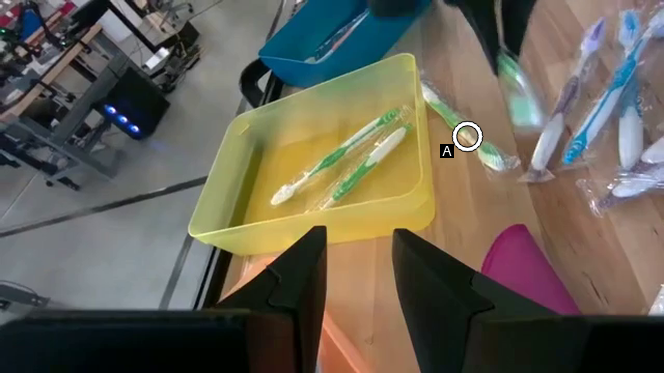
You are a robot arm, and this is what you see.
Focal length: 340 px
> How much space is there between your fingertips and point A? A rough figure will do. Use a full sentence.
Measured from the fingertips, point A is 262mm away.
